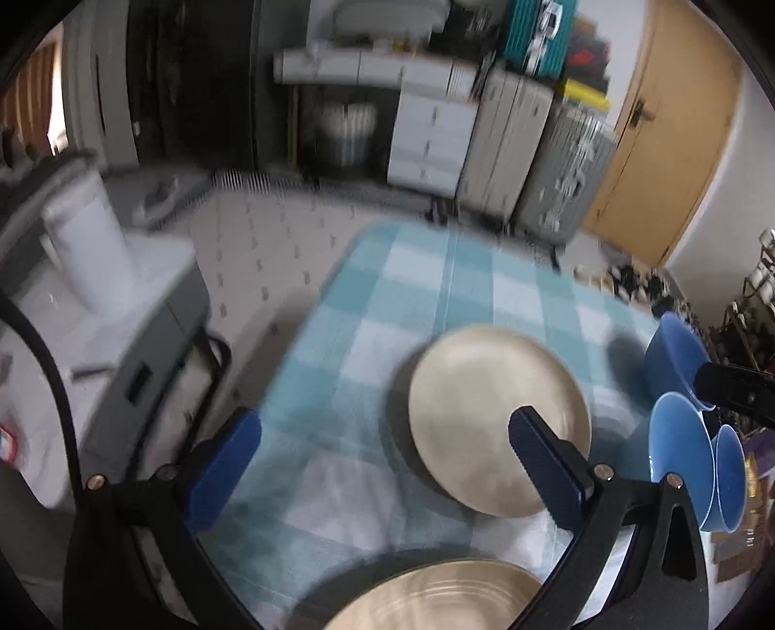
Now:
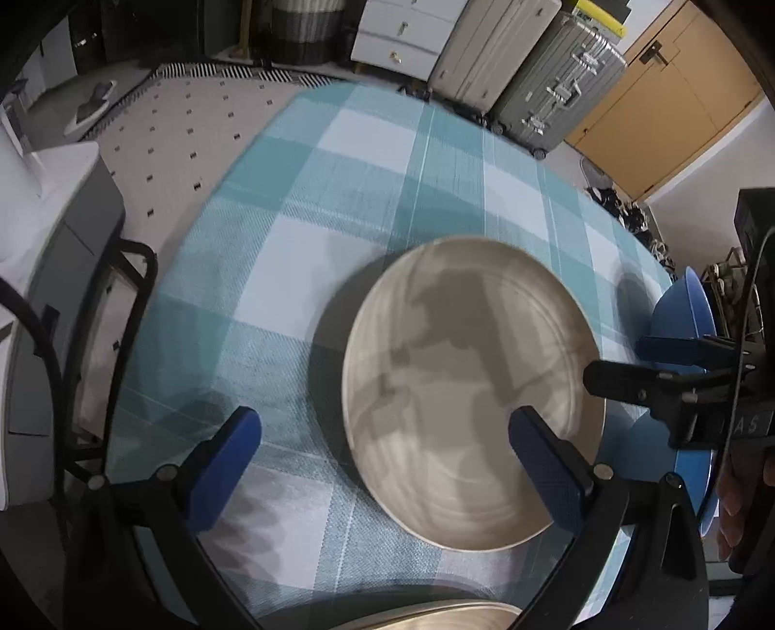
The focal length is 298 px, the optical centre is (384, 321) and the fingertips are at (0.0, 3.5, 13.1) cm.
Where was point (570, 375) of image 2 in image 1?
[563, 409]
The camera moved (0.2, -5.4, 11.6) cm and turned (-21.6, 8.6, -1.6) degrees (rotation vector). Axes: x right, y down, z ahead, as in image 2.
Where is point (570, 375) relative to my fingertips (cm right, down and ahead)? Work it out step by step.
In image 1: (563, 409)
Lens distortion: too large to triangulate
Depth ≈ 19.7 cm
Right of the camera ≈ 14.5 cm
Down from the camera ≈ 4.2 cm
Offset = (right, down, depth) - fingertips = (14.5, 4.2, 19.7) - (0.0, 3.5, 13.1) = (14.5, 0.7, 6.6) cm
If I closed now, would that point be between the fingertips? no
